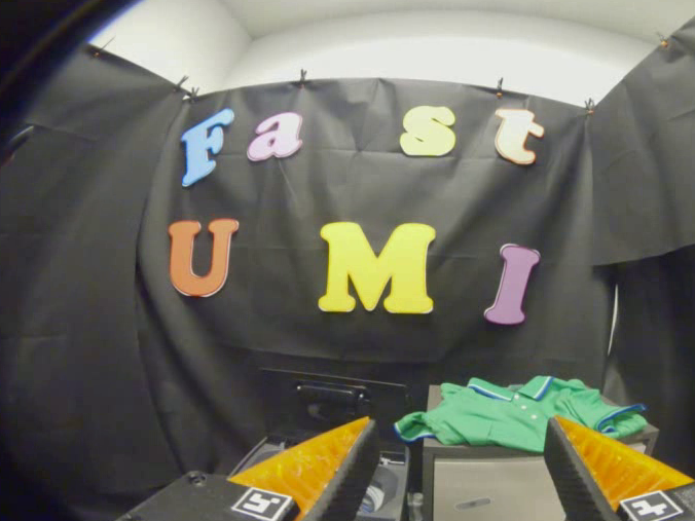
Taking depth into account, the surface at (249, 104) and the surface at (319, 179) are 607 mm apart.
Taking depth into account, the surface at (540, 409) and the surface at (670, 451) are 502 mm apart.
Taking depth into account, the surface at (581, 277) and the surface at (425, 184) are 642 mm apart.
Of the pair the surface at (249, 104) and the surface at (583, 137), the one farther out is the surface at (249, 104).
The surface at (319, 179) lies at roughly 1127 mm from the camera.
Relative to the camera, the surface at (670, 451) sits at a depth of 379 mm.
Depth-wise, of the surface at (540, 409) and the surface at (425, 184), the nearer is the surface at (540, 409).
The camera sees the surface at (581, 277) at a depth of 882 mm.
